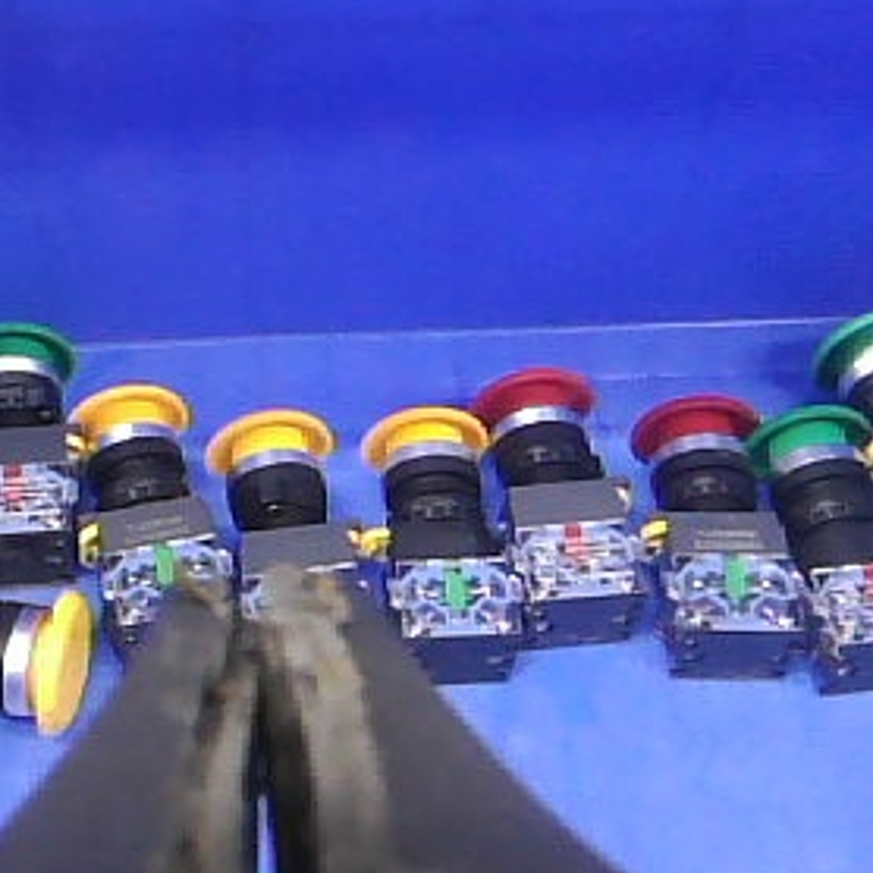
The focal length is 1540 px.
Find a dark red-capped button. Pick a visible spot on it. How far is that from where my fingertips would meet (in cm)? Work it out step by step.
Where the fingertips would meet: pixel (248, 773), depth ≈ 11.6 cm
Dark red-capped button: pixel (701, 412), depth ≈ 45.9 cm
Ahead = object depth − fingertip depth = 45.9 − 11.6 = 34.3 cm
Right of the fingertips ≈ 13.3 cm
Down from the fingertips ≈ -1.0 cm
Distance = √(ahead² + right² + down²) = √(34.3² + 13.3² + (-1.0)²) = 36.8 cm
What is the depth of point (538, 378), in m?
0.46
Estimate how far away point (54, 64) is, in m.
0.43
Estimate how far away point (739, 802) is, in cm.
40.7
